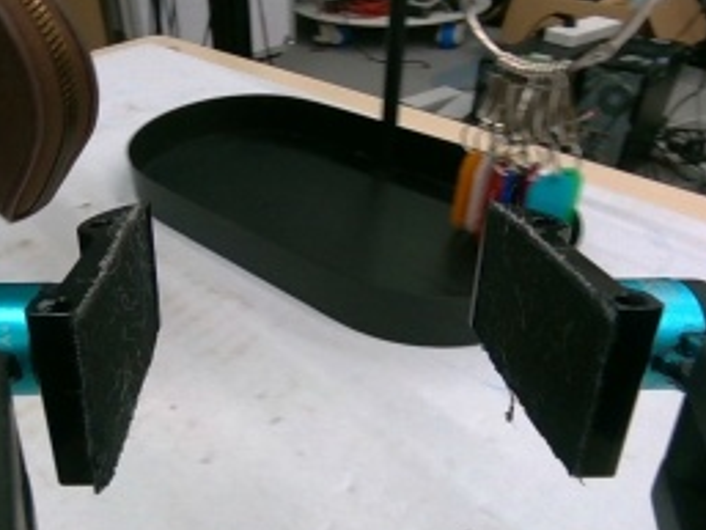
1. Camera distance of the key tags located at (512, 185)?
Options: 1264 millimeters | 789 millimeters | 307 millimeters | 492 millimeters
307 millimeters
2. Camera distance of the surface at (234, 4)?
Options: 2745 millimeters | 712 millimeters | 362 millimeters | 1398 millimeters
1398 millimeters
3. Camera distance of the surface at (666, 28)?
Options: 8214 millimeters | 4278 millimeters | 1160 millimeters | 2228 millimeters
2228 millimeters
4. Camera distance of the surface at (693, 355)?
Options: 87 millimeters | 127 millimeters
87 millimeters
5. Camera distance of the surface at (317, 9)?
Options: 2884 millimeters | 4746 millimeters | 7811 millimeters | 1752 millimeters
2884 millimeters
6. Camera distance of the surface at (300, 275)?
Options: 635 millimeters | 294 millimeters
294 millimeters
